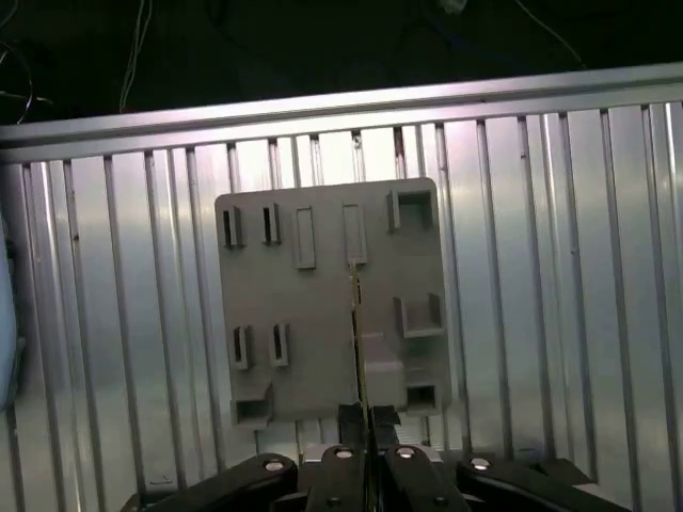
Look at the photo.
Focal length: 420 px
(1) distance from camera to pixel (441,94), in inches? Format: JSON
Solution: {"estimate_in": 15.7}
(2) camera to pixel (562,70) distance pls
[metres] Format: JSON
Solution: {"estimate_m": 1.205}
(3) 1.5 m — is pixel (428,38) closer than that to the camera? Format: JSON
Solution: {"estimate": true}
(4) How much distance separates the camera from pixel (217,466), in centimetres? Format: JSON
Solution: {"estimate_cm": 40.4}
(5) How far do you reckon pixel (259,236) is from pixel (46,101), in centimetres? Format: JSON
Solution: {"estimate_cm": 123.4}
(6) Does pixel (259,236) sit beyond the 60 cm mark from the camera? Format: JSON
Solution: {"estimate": false}
